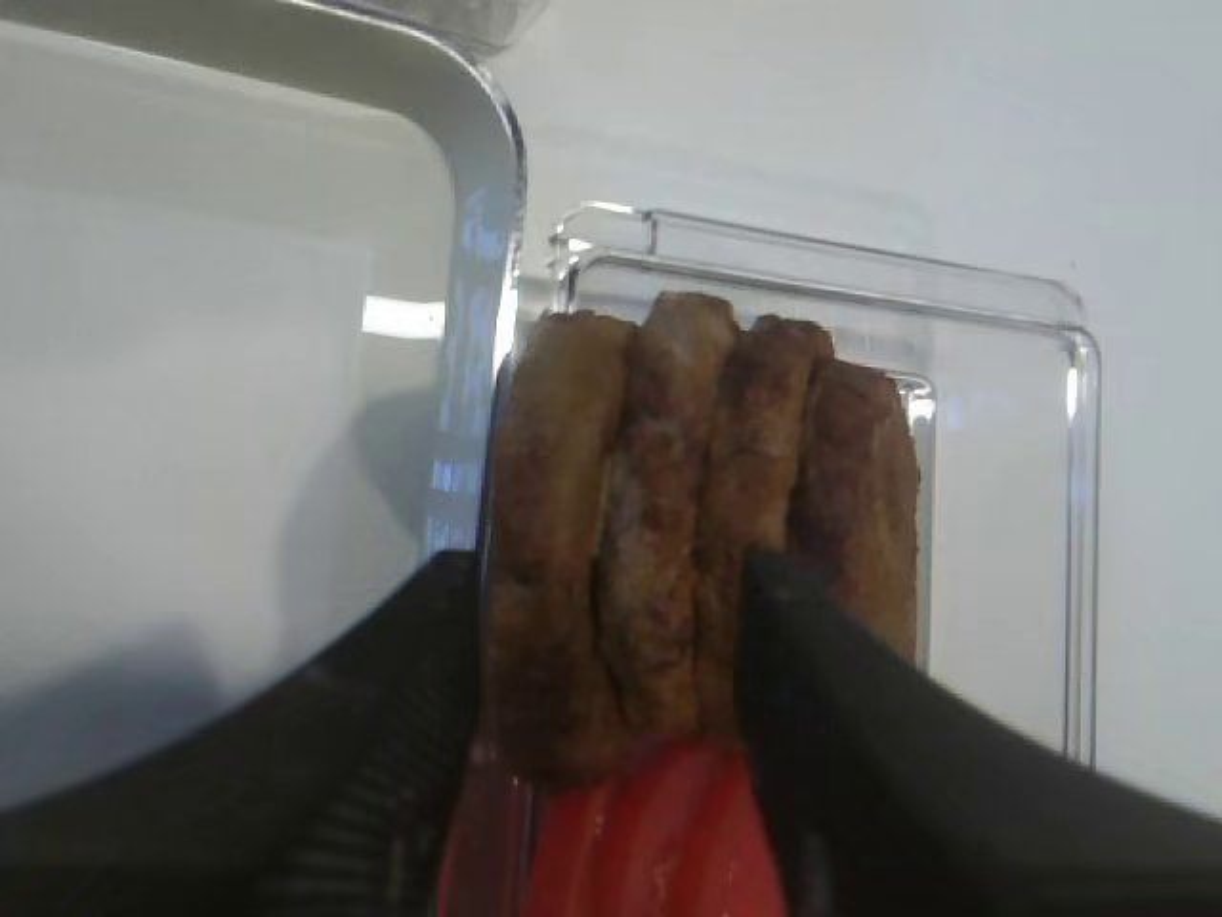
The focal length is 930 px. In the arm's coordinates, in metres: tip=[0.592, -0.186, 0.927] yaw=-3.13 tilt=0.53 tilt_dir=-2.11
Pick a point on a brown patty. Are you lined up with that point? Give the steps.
Brown patty: pixel (766, 381)
Where the gripper would land: (567, 599)
Error right in the picture ≈ 0.038 m
Error up in the picture ≈ 0.037 m
Picture right, in the arm's axes = (cos(yaw), sin(yaw)) = (cos(-3.13), sin(-3.13)) = (-1.000, -0.012)
Picture up, in the arm's axes = (-sin(yaw), cos(yaw)) = (0.012, -1.000)
Move = error right × picture right + error up × picture up = 0.038 × (-1.000, -0.012) + 0.037 × (0.012, -1.000) = (-0.038, -0.037) m
Target = tip + move = (0.592, -0.186) + (-0.038, -0.037) = (0.554, -0.223) m
Distance to move = √((-0.038)² + (-0.037)²) = 0.053 m
Lined up (within 0.02 m)? 0.053 ≥ 0.02, so no
